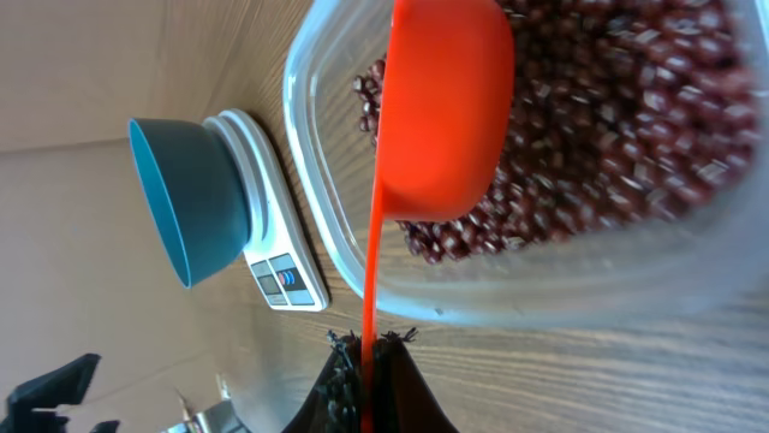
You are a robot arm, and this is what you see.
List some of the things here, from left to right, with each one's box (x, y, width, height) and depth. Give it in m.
1. teal bowl: [129, 119, 121, 168]; 0.315 m
2. white kitchen scale: [203, 109, 126, 203]; 0.387 m
3. dark red bean: [370, 59, 16, 24]; 0.158 m
4. dark red bean: [440, 229, 24, 24]; 0.155 m
5. dark red bean: [600, 154, 32, 22]; 0.112 m
6. dark red bean: [609, 184, 34, 29]; 0.110 m
7. dark red bean: [621, 138, 24, 23]; 0.109 m
8. dark red bean: [633, 161, 29, 28]; 0.105 m
9. dark red bean: [643, 89, 29, 24]; 0.104 m
10. dark red bean: [646, 189, 41, 32]; 0.103 m
11. dark red bean: [663, 53, 32, 22]; 0.099 m
12. dark red bean: [666, 173, 47, 33]; 0.098 m
13. dark red bean: [695, 35, 37, 31]; 0.092 m
14. dark red bean: [723, 102, 33, 27]; 0.089 m

